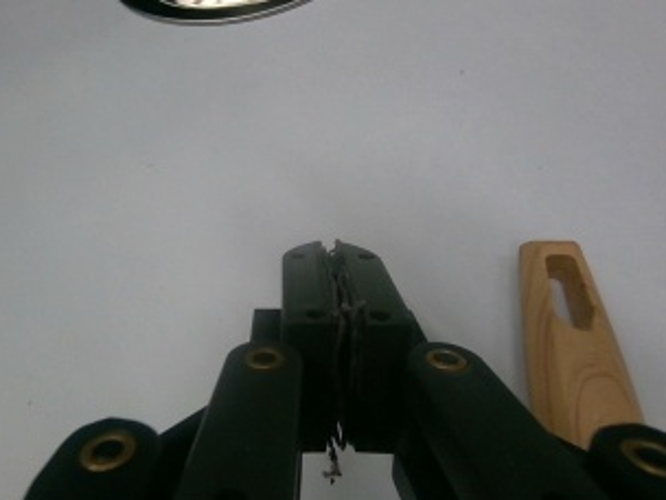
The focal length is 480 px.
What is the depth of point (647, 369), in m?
0.122
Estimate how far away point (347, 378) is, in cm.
7.9
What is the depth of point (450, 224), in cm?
15.1
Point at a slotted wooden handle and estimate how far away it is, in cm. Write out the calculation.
Location: (572, 338)
Edge pixels: (524, 356), (611, 324)
Size in pixels = sqrt((611 - 524)**2 + (356 - 324)**2) = 93 px
Actual size ~ 2.1 cm
Distance from the camera = focal length * actual size / size in pixels = 480 * 2.1 / 93 = 10.8 cm
